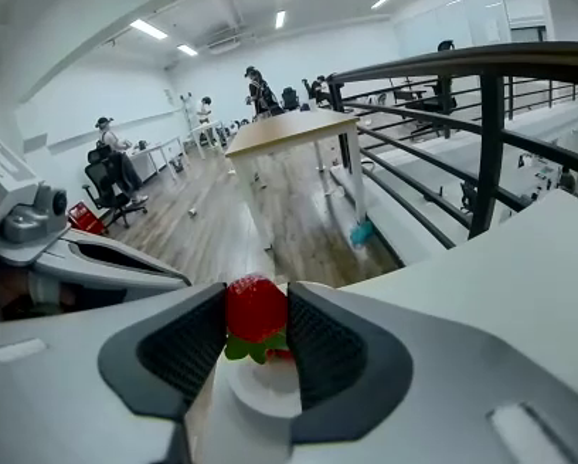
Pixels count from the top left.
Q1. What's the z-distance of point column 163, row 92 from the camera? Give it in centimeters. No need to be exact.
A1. 461 cm.

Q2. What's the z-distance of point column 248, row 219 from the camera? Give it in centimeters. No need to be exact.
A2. 201 cm.

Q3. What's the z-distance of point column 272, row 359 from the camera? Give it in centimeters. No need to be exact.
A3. 22 cm.

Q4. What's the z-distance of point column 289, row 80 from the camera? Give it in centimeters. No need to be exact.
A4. 438 cm.

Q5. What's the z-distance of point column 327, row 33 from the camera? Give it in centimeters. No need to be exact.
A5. 375 cm.

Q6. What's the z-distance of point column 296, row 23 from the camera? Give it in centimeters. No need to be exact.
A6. 356 cm.

